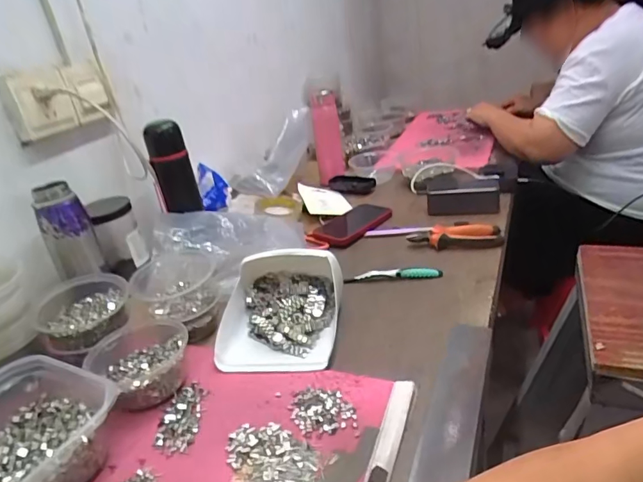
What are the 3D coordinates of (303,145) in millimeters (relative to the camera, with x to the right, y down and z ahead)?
(-48, -251, 1216)

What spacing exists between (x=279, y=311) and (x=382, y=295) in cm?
16.4

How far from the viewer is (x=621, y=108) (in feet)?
3.204

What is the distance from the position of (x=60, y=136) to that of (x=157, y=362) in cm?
39.7

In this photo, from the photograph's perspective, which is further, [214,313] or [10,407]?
[214,313]

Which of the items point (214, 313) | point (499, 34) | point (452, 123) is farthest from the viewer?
point (452, 123)

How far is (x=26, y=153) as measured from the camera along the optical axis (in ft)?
2.212

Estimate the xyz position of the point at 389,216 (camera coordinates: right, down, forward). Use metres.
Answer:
(0.131, -0.047, 0.894)

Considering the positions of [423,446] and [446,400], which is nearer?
[423,446]

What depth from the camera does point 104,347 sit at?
22.62 inches

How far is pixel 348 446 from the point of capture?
1.445 feet

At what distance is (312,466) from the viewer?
1.394 feet

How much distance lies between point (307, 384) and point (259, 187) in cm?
57.7

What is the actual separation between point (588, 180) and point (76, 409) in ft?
3.658

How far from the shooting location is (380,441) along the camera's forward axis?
439mm

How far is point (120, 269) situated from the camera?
81.9cm

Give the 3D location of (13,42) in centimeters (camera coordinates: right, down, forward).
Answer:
(-42.5, -27.4, 63.7)

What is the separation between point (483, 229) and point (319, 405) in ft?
1.477

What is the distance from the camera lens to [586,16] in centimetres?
106.3

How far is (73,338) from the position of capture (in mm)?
562

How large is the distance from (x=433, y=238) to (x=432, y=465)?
0.412 meters

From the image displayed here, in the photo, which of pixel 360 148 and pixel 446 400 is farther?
pixel 360 148

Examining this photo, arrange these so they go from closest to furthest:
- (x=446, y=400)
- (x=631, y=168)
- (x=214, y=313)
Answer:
1. (x=446, y=400)
2. (x=214, y=313)
3. (x=631, y=168)
